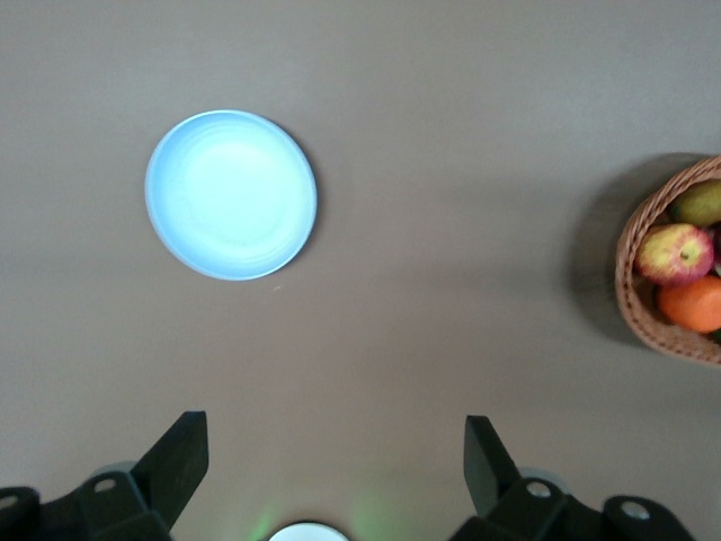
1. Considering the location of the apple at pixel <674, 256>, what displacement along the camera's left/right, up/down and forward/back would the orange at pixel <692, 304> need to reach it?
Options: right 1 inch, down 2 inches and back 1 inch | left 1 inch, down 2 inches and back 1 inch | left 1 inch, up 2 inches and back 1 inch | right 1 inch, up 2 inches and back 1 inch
left 1 inch, up 2 inches and back 1 inch
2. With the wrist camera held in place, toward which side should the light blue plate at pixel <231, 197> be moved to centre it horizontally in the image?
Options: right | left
right
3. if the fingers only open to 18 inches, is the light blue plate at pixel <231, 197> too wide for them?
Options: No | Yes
No
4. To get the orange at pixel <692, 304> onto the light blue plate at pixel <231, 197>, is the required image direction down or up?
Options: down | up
up
